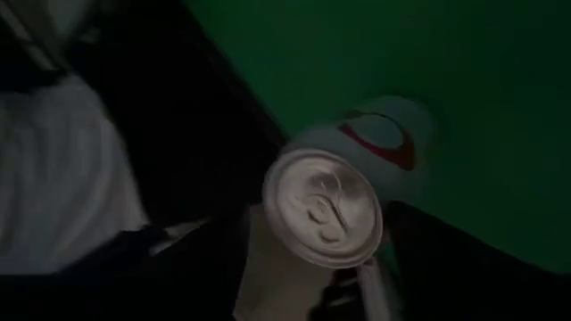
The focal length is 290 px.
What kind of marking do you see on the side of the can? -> It has a curved red marking on its pale side.
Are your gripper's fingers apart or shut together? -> Open, fingers apart.
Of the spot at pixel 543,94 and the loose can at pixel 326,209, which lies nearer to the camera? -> loose can at pixel 326,209
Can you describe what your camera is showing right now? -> In a dim, blurry view, a pale can with a silvery top sits by my dark gripper fingers against a green surface, with a black area and something whitish off to the left.
